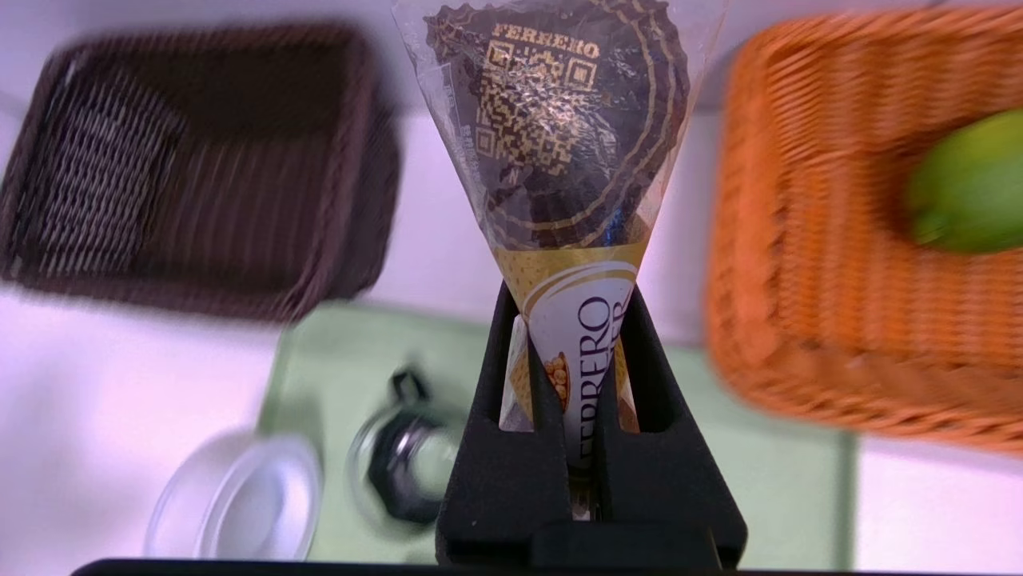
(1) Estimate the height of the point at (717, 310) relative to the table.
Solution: 0.085 metres
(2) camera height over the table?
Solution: 0.338 metres
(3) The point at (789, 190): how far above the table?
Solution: 0.016 metres
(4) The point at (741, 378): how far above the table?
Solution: 0.087 metres
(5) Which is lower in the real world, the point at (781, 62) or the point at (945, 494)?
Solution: The point at (945, 494)
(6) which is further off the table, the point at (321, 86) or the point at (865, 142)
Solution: The point at (321, 86)
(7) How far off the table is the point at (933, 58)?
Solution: 0.079 metres
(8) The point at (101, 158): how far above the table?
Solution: 0.062 metres
